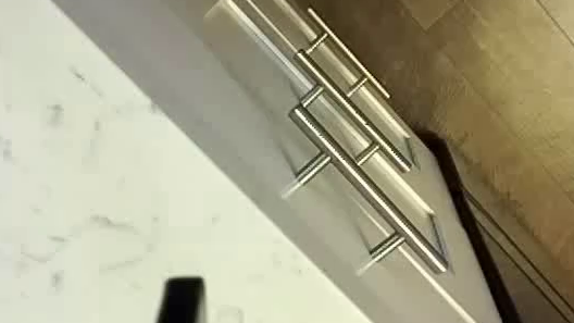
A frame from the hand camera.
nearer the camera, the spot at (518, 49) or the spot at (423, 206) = spot at (423, 206)
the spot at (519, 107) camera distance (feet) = 4.4
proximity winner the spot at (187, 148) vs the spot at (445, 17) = spot at (187, 148)
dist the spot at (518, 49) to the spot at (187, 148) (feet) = 3.4
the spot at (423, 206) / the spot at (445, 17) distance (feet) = 1.8
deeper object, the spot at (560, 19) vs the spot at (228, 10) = spot at (560, 19)
